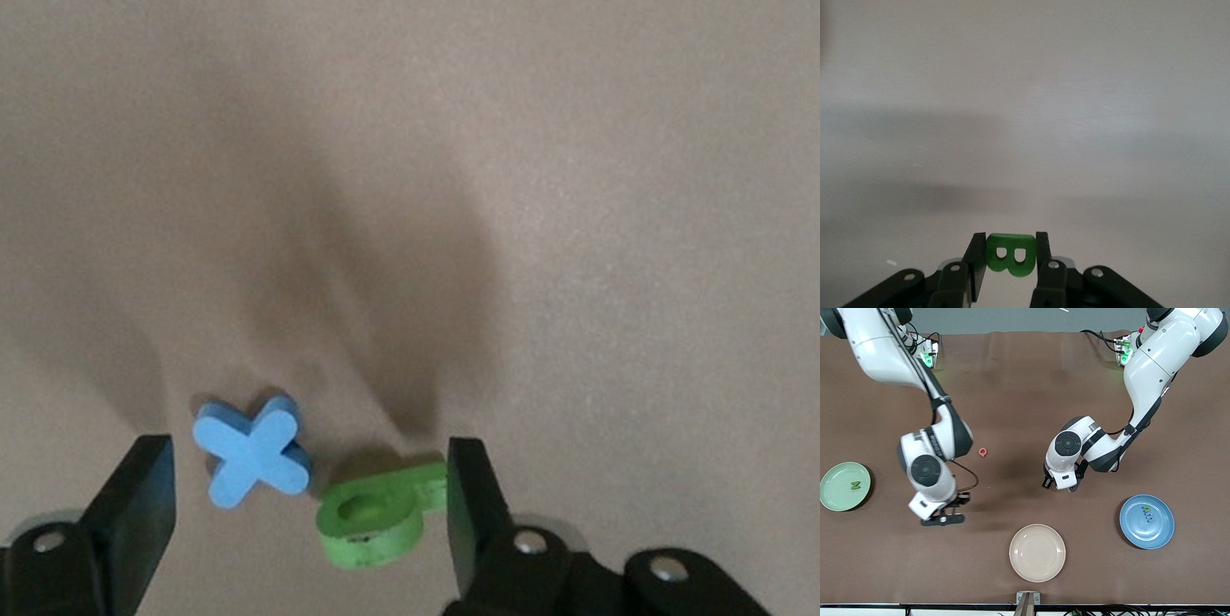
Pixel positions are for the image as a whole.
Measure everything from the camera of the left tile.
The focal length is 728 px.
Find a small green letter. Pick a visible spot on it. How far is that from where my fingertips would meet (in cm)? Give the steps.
Where the fingertips would meet: pixel (308, 497), depth: about 16.4 cm
Small green letter: pixel (377, 520), depth: about 15.9 cm
Ahead = object depth - fingertip depth = 15.9 - 16.4 = -0.5 cm
Right of the fingertips: about 1.5 cm
Down from the fingertips: about 0.3 cm
Distance = sqrt(ahead^2 + right^2 + down^2) = sqrt((-0.5)^2 + 1.5^2 + 0.3^2) = 1.6 cm
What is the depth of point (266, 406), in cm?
17.0
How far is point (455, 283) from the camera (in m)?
0.16
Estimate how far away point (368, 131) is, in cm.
15.7
